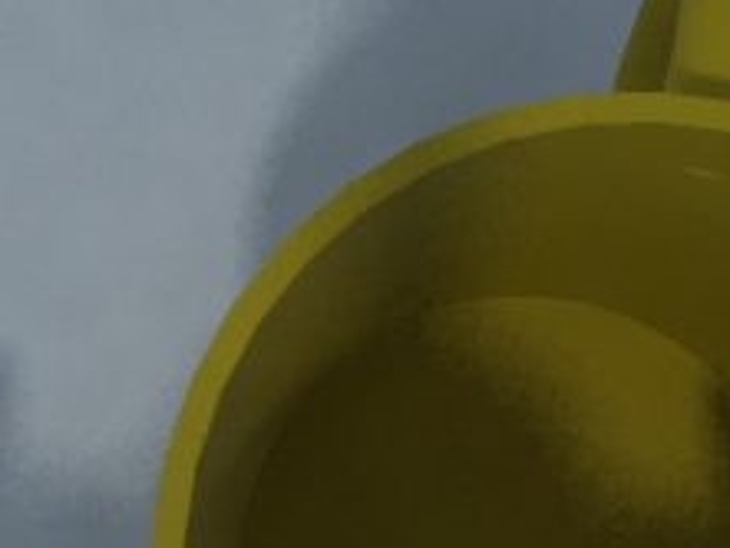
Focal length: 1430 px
**Question:** Estimate how far from the lens the mug near (642, 526) is. Tell me briefly.
**Answer:** Estimated at 210 mm.

**Question:** Estimate how far from the lens the spot at (193, 325) is. Tell me briefly.
**Answer:** Estimated at 219 mm.

**Question:** Estimate how far from the lens the spot at (140, 457) is. Tell me briefly.
**Answer:** Estimated at 214 mm.

**Question:** Estimate how far from the lens the spot at (140, 80) is. Tell me briefly.
**Answer:** Estimated at 227 mm.

**Question:** Estimate how far from the lens the spot at (331, 170) is. Tell me briefly.
**Answer:** Estimated at 225 mm.

